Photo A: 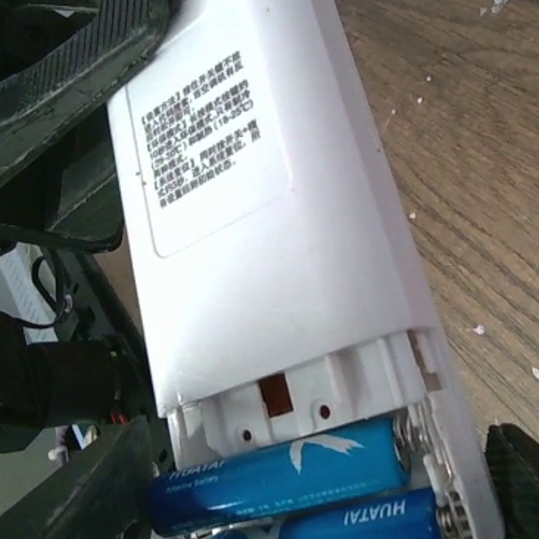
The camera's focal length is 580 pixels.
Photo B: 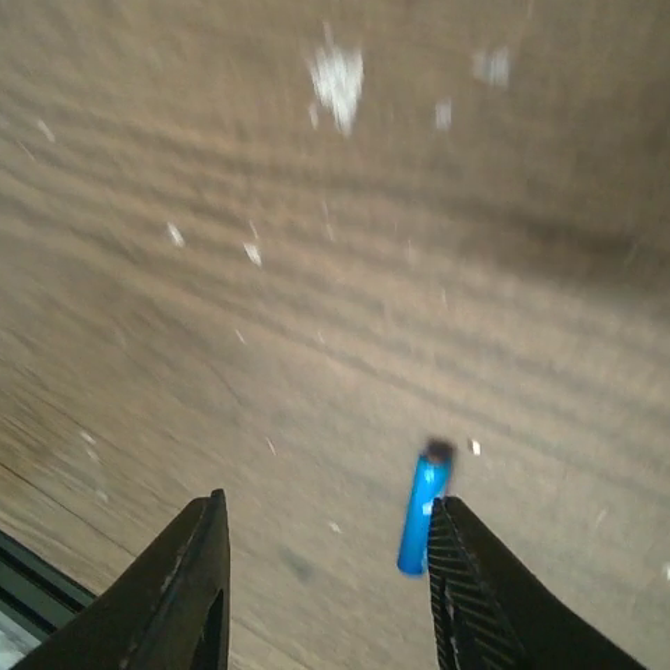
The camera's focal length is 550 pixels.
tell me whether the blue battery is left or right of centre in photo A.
right
